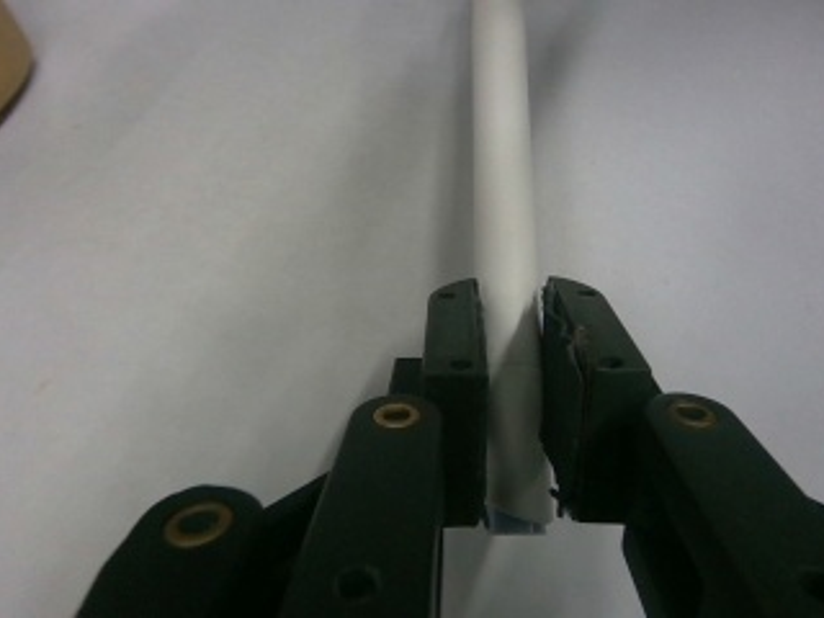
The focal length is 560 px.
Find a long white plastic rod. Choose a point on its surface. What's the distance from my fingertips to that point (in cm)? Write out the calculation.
Where the fingertips would meet: pixel (505, 347), depth ≈ 11.4 cm
Long white plastic rod: pixel (503, 194), depth ≈ 9.7 cm
Forward = object depth − fingertip depth = 9.7 − 11.4 = -1.7 cm
Right of the fingertips ≈ -0.2 cm
Down from the fingertips ≈ -2.7 cm
Distance = √(forward² + right² + down²) = √((-1.7)² + (-0.2)² + (-2.7)²) = 3.2 cm
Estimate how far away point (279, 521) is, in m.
0.064
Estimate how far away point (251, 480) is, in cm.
11.7
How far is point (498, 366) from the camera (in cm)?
9.0
